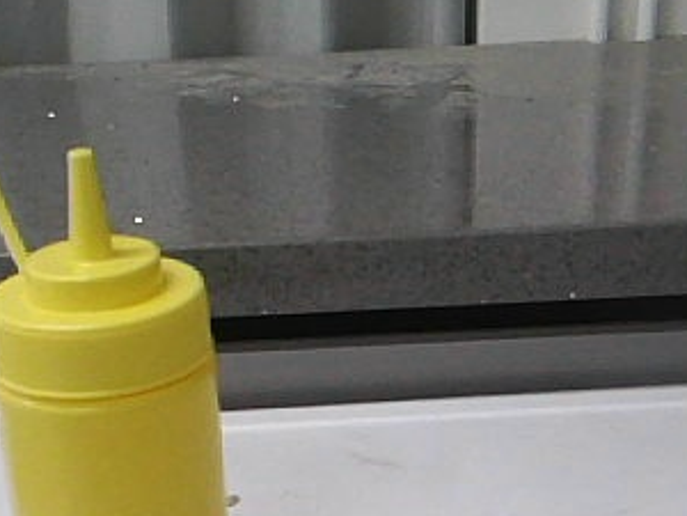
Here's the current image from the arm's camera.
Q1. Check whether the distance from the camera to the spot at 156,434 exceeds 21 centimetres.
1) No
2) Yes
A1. 2)

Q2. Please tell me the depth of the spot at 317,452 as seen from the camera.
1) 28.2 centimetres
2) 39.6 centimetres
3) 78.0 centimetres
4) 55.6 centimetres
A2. 4)

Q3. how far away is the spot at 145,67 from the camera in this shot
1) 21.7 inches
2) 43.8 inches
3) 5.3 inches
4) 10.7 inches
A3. 2)

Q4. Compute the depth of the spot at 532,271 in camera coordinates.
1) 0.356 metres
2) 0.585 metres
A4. 2)

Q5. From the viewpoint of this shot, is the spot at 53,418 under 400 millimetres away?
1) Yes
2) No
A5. 1)

